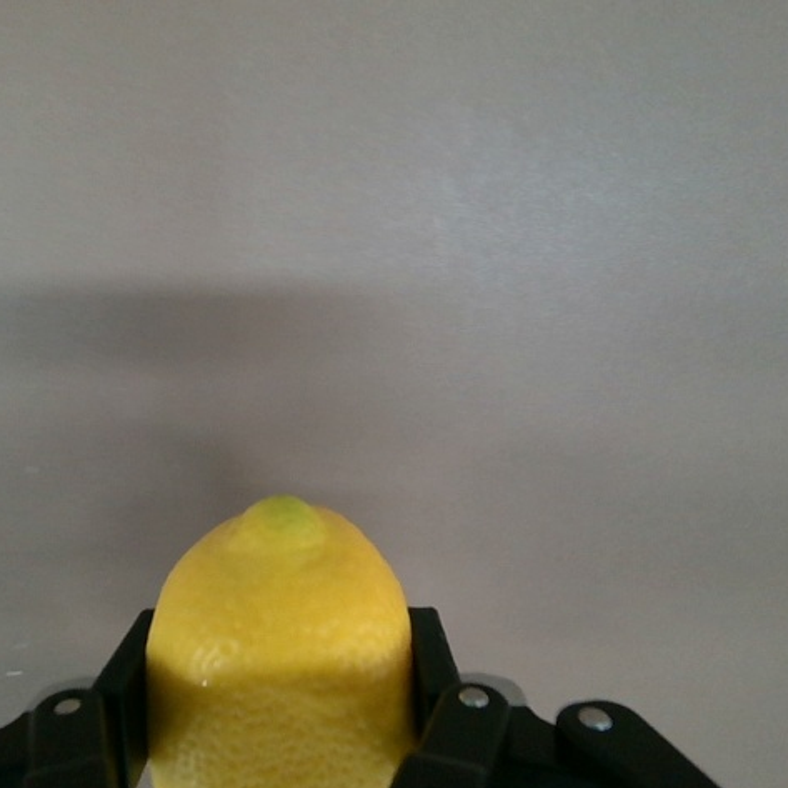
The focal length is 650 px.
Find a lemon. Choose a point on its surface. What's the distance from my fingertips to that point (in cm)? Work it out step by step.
Where the fingertips would meet: at (288, 637), depth ~ 16.4 cm
Lemon: at (280, 645), depth ~ 12.0 cm
Ahead = object depth - fingertip depth = 12.0 - 16.4 = -4.4 cm
Right of the fingertips ~ 0.2 cm
Down from the fingertips ~ -1.5 cm
Straight-line distance = sqrt(ahead**2 + right**2 + down**2) = sqrt((-4.4)**2 + 0.2**2 + (-1.5)**2) = 4.7 cm
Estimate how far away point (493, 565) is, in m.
0.270
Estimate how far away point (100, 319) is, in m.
0.254
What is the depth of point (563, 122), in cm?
23.3
